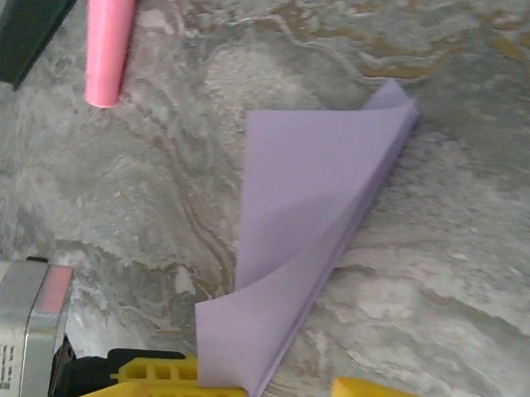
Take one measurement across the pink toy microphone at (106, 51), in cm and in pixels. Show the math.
Real span ≈ 2.5 cm
Edges: (86, 51), (126, 52)
Span in the image = √((126 - 86)² + (52 - 51)²) = 40 px
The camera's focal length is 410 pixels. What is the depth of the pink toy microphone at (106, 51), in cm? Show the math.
Distance from the camera = focal length × real span / span in the image = 410 × 2.5 / 40 = 25.6 cm
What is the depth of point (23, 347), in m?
0.134
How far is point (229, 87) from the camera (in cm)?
20.4
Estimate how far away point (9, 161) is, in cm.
56.8
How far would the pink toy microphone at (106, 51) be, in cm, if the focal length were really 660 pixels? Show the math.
Distance from the camera = focal length × real span / span in the image = 660 × 2.5 / 40 = 41.2 cm
